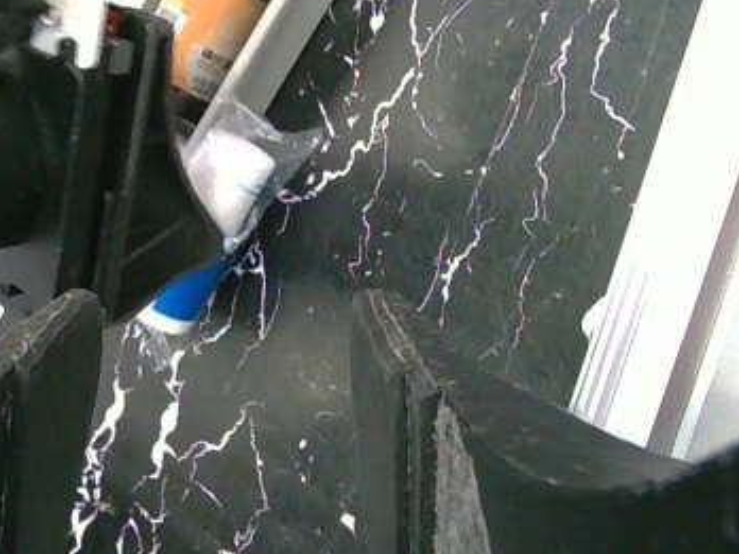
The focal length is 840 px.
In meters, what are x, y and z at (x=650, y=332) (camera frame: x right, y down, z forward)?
(0.054, 0.010, 0.170)

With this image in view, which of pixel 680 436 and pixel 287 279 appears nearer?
pixel 680 436

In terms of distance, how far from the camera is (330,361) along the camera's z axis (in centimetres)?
33.3

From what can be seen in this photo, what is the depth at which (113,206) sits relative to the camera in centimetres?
23.1

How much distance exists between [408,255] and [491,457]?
24.7 centimetres

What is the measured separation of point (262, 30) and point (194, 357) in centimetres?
14.4

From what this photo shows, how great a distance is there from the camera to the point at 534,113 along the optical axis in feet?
0.99

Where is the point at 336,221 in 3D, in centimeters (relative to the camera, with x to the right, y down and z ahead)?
(-1.4, -2.2, 33.7)

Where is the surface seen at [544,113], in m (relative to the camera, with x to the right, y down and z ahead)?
(0.061, -0.058, 0.301)

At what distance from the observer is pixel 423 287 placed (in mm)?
317

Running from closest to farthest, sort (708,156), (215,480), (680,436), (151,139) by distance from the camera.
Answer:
(708,156), (151,139), (680,436), (215,480)

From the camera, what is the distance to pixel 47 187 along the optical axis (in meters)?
0.22

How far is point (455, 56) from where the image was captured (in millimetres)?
319

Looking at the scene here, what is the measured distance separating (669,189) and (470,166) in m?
0.15

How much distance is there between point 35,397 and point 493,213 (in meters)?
0.23

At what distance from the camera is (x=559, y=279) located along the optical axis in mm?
293

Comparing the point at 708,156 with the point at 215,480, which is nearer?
the point at 708,156

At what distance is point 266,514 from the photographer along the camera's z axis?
0.34m

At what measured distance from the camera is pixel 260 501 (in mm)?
342

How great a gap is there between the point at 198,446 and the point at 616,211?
0.20 meters

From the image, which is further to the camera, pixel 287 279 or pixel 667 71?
pixel 287 279

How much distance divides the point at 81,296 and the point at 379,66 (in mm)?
225

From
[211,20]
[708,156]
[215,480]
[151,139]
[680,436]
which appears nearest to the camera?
[708,156]
